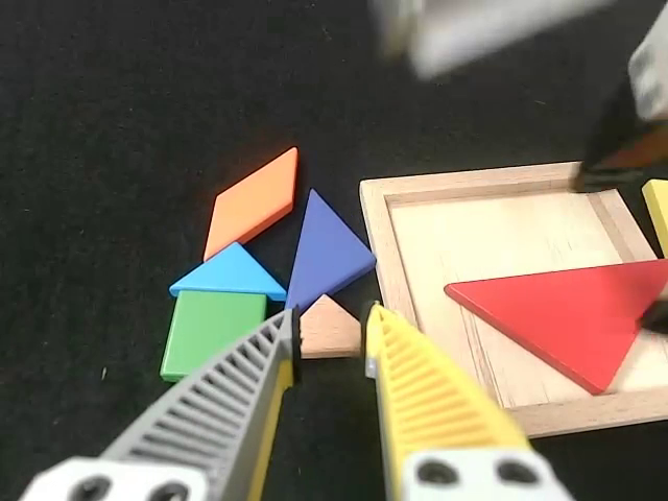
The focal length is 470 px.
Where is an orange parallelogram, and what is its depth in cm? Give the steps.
Location: (253, 199)
Edge pixels: (237, 183), (266, 229)
Apparent size = √((266 − 237)² + (229 − 183)²) = 54 px
Actual size ≈ 2.6 cm
Distance = focal length × actual size ÷ apparent size = 470 × 2.6 ÷ 54 = 22.6 cm
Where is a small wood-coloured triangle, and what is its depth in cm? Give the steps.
Location: (332, 316)
Edge pixels: (328, 296), (331, 357)
Apparent size = √((331 − 328)² + (357 − 296)²) = 61 px
Actual size ≈ 2.4 cm
Distance = focal length × actual size ÷ apparent size = 470 × 2.4 ÷ 61 = 18.5 cm
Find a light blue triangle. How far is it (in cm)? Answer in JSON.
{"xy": [231, 276], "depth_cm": 18.9}
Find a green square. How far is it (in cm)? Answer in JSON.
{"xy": [204, 332], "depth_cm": 17.5}
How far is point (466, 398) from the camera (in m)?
0.096
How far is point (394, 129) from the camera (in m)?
0.243
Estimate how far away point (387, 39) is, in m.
0.280
